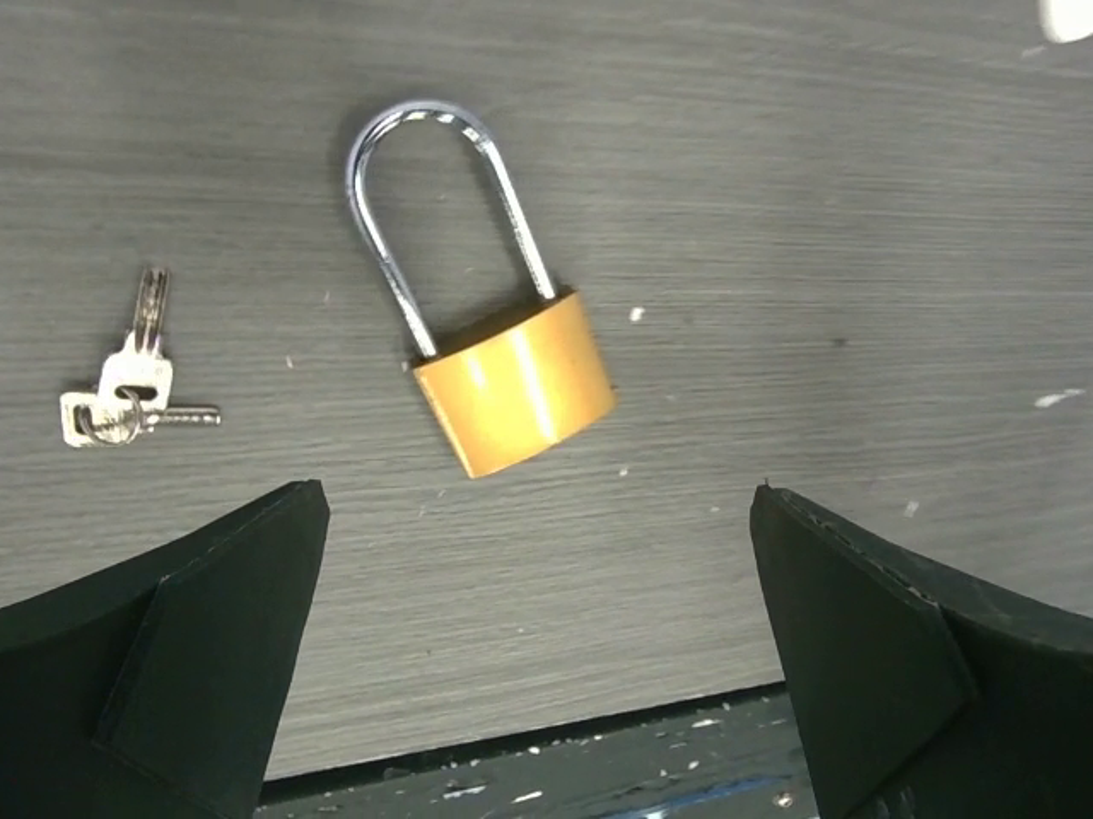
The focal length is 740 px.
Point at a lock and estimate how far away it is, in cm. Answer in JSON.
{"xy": [516, 388], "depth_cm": 22.9}
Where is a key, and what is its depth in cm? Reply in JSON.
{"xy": [135, 367], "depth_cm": 20.6}
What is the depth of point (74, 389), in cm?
20.5
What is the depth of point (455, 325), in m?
0.23
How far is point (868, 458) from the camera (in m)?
0.32
